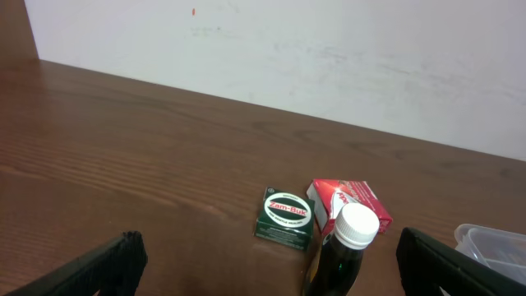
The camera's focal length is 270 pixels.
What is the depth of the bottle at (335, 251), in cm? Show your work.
Physical span ≈ 3.2 cm
Edge pixels: (321, 244), (360, 264)
Span in the image = √((360 - 321)² + (264 - 244)²) = 44 px
Distance = focal length · physical span / span in the image = 270 · 3.2 / 44 = 19.6 cm
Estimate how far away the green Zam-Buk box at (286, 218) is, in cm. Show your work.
Physical span ≈ 5.9 cm
Edge pixels: (261, 211), (313, 227)
Span in the image = √((313 - 261)² + (227 - 211)²) = 54 px
Distance = focal length · physical span / span in the image = 270 · 5.9 / 54 = 29.5 cm
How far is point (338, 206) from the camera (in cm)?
31.3
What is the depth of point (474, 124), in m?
0.581
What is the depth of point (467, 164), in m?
0.554
